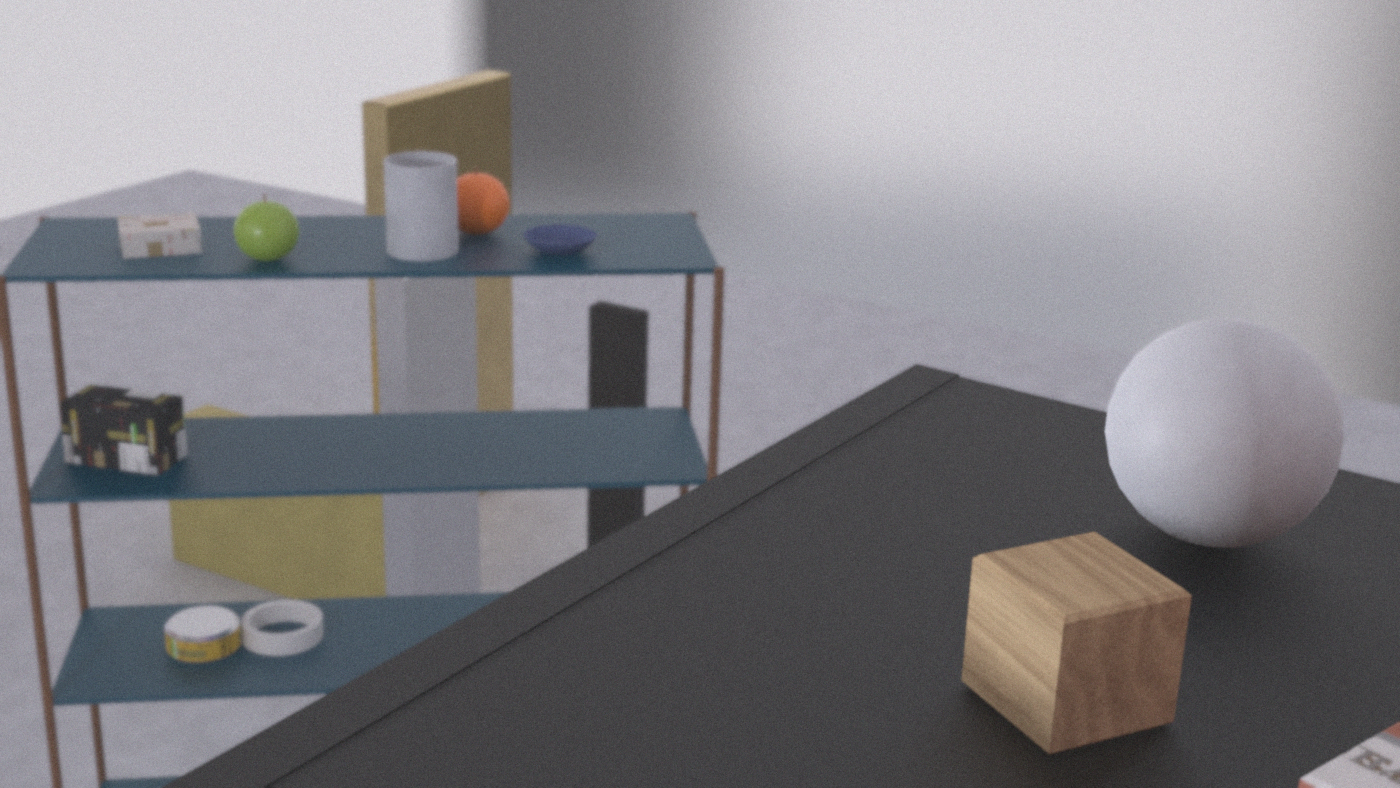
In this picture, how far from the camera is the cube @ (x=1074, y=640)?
About 349 millimeters
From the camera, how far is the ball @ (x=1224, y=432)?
About 419 millimeters
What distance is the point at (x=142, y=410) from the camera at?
About 1973 millimeters
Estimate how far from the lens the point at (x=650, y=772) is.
About 348 millimeters
